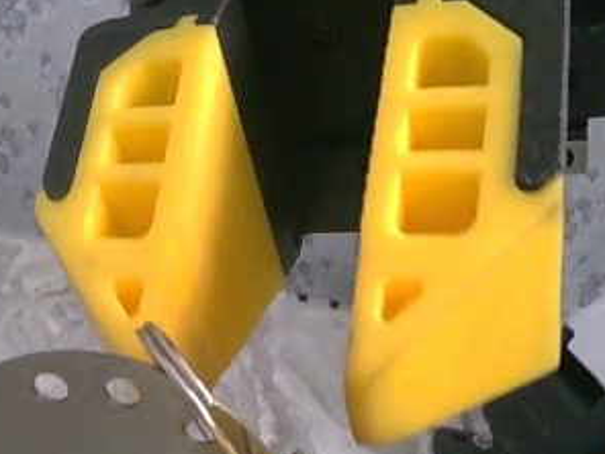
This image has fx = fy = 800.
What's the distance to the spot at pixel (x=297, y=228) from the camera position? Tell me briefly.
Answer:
Roughly 18 cm from the viewpoint.
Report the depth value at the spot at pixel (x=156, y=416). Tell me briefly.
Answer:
Looks like 10 cm.
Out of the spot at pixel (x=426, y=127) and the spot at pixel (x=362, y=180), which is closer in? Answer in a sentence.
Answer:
Pretty sure it's the spot at pixel (x=426, y=127).
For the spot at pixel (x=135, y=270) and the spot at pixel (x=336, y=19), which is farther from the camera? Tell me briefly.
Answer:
Farther: the spot at pixel (x=336, y=19)
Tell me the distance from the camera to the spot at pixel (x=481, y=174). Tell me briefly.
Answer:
About 11 cm.
